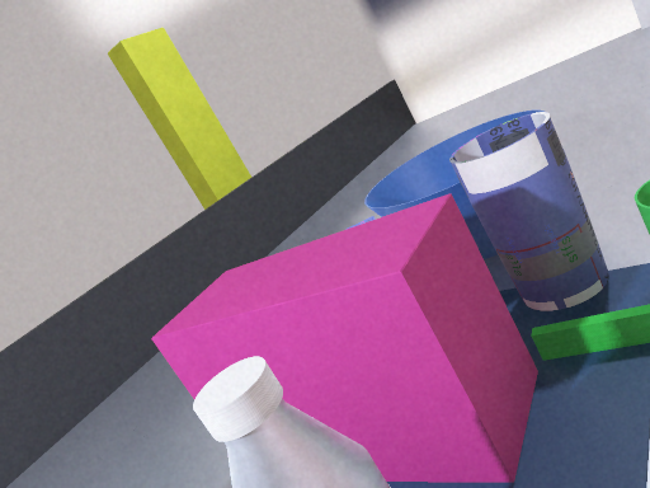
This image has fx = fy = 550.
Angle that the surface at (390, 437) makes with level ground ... 90°
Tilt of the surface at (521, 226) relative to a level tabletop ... 88°
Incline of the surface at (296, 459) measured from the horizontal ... 66°
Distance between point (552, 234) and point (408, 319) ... 7.7 inches
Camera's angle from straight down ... 75°
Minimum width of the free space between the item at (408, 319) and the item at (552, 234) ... 2.9 inches
